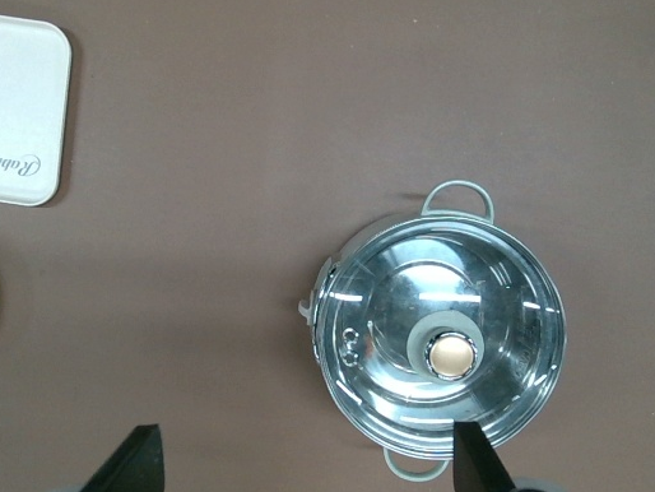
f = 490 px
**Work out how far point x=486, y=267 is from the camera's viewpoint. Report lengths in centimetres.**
From the viewpoint of this photo, point x=486, y=267 is 52.5 centimetres away.

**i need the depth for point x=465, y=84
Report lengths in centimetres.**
Seen from the camera, point x=465, y=84 lies at a depth of 58.6 centimetres.

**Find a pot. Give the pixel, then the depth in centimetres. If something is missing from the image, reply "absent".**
x=421, y=371, 44.4 centimetres

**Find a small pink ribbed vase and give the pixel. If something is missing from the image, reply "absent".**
absent

